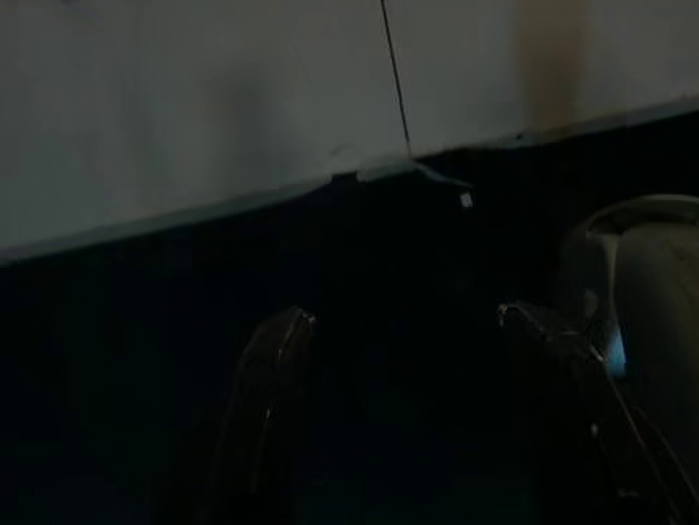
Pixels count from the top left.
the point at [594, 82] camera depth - 599 mm
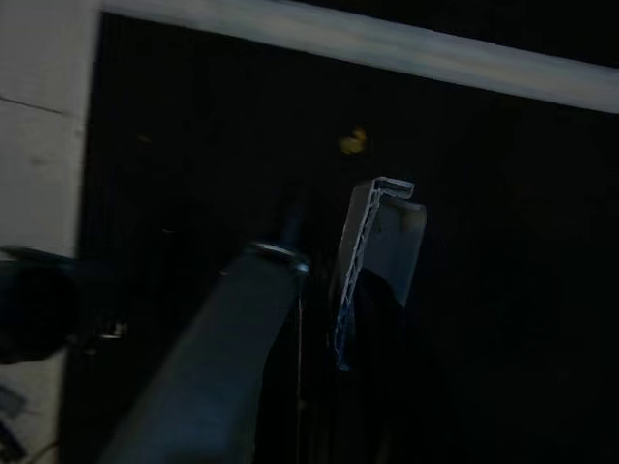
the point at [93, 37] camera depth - 627 mm
